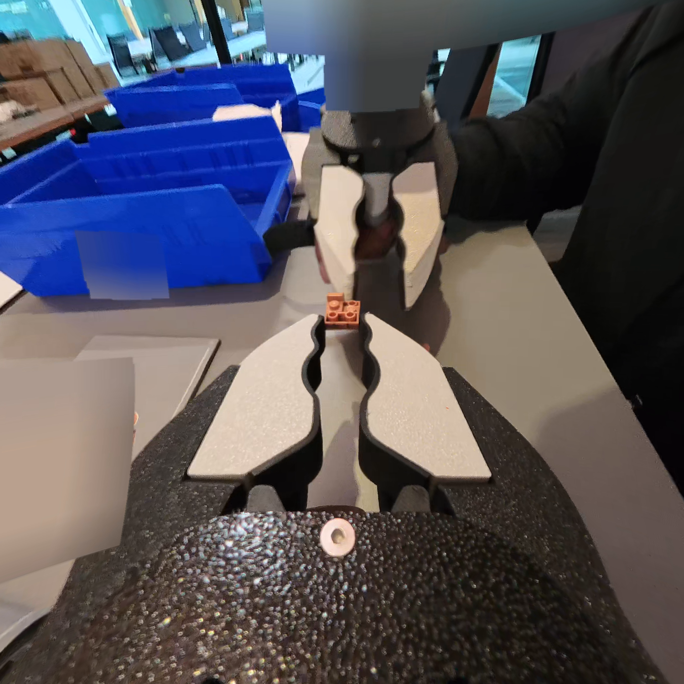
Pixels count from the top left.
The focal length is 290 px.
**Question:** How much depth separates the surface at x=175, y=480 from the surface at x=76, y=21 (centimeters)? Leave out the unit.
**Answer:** 438.0

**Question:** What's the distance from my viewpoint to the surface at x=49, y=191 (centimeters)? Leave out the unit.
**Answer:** 34.6

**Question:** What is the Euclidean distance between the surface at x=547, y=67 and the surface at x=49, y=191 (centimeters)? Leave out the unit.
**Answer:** 94.5

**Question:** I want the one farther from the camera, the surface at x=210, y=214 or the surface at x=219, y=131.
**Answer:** surface at x=219, y=131

